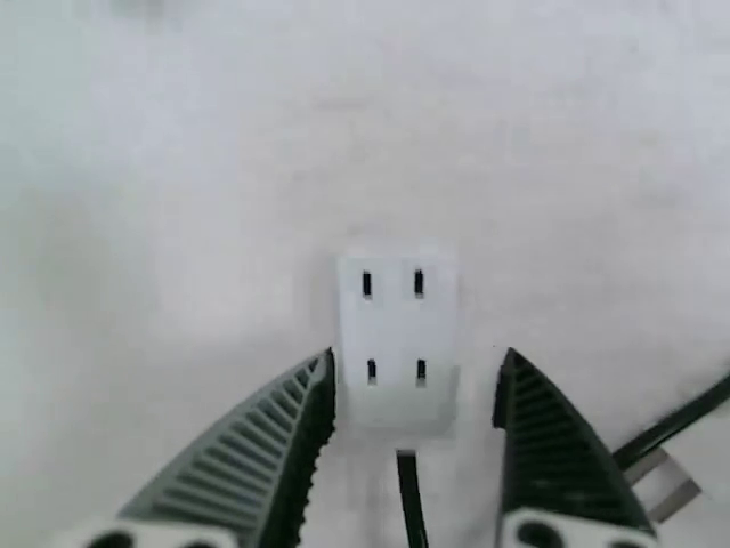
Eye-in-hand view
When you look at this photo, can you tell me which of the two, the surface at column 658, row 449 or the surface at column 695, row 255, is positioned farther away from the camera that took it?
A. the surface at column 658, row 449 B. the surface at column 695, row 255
A
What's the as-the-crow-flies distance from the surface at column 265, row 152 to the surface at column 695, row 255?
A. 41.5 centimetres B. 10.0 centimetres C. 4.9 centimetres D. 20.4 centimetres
B
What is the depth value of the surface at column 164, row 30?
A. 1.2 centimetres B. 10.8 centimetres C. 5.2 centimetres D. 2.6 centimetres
B
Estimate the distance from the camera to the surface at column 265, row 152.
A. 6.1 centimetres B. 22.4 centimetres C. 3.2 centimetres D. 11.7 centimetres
D
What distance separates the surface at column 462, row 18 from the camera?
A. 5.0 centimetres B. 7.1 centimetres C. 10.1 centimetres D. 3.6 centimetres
C
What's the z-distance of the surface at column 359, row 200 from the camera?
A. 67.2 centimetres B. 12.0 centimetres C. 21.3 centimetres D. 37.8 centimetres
B
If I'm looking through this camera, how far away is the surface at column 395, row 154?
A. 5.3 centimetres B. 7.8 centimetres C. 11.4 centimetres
C
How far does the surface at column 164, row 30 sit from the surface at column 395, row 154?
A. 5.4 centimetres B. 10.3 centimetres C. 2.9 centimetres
A
